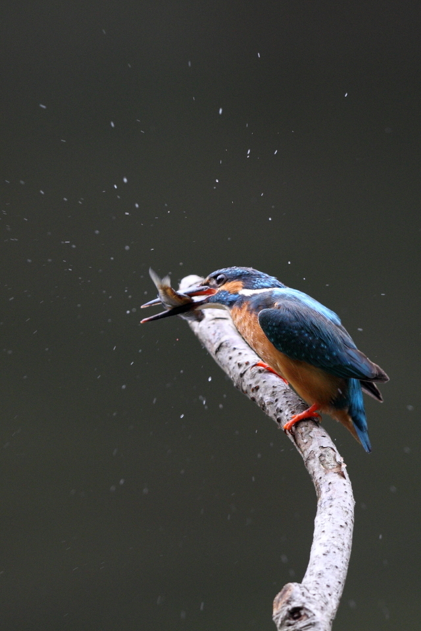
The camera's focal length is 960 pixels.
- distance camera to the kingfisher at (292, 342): 474 millimetres
